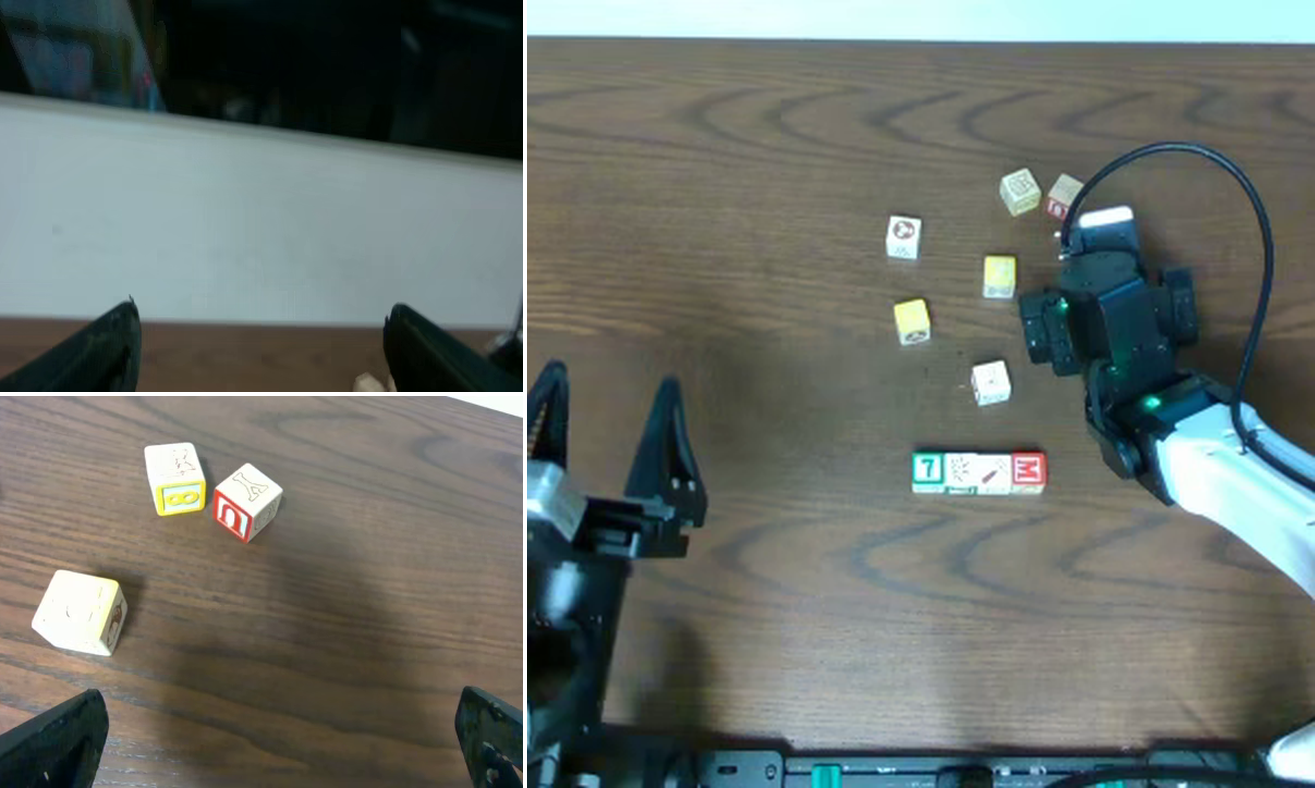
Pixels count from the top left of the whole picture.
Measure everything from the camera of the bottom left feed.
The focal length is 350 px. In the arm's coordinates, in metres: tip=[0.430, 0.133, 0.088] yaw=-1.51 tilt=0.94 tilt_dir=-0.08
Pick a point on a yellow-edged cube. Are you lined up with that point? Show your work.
Yellow-edged cube: pixel (174, 477)
Where the gripper would land if it went straight down: (236, 748)
Error right in the picture ≈ -0.049 m
Error up in the picture ≈ 0.139 m
Picture right, in the arm's axes = (cos(yaw), sin(yaw)) = (cos(-1.51), sin(-1.51)) = (0.061, -0.998)
Picture up, in the arm's axes = (-sin(yaw), cos(yaw)) = (0.998, 0.061)
Move = error right * picture right + error up * picture up = -0.049 * (0.061, -0.998) + 0.139 * (0.998, 0.061) = (0.136, 0.057) m
Goal = tip + move = (0.430, 0.133) + (0.136, 0.057) = (0.566, 0.190) m
Distance to move = sqrt(0.136^2 + 0.057^2) = 0.147 m
Lined up (within 0.02 m)? 0.147 >= 0.02, so no
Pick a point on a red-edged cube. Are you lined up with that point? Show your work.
Red-edged cube: pixel (246, 502)
Where the gripper would land if it went straight down: (236, 748)
Error right in the picture ≈ -0.006 m (as if seen from straight overhead; perspective puts the point's pixel right of the landing spot)
Error up in the picture ≈ 0.128 m
Picture right, in the arm's axes = (cos(yaw), sin(yaw)) = (cos(-1.51), sin(-1.51)) = (0.061, -0.998)
Picture up, in the arm's axes = (-sin(yaw), cos(yaw)) = (0.998, 0.061)
Move = error right * picture right + error up * picture up = -0.006 * (0.061, -0.998) + 0.128 * (0.998, 0.061) = (0.127, 0.014) m
Goal = tip + move = (0.430, 0.133) + (0.127, 0.014) = (0.557, 0.147) m
Distance to move = sqrt(0.127^2 + 0.014^2) = 0.128 m
Lined up (within 0.02 m)? 0.128 >= 0.02, so no
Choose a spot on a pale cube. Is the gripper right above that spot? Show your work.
Pale cube: pixel (81, 612)
Where the gripper would land if it went straight down: (236, 748)
Error right in the picture ≈ -0.077 m
Error up in the picture ≈ 0.051 m
Picture right, in the arm's axes = (cos(yaw), sin(yaw)) = (cos(-1.51), sin(-1.51)) = (0.061, -0.998)
Picture up, in the arm's axes = (-sin(yaw), cos(yaw)) = (0.998, 0.061)
Move = error right * picture right + error up * picture up = -0.077 * (0.061, -0.998) + 0.051 * (0.998, 0.061) = (0.046, 0.080) m
Goal = tip + move = (0.430, 0.133) + (0.046, 0.080) = (0.476, 0.213) m
Distance to move = sqrt(0.046^2 + 0.080^2) = 0.092 m
Lined up (within 0.02 m)? 0.092 >= 0.02, so no
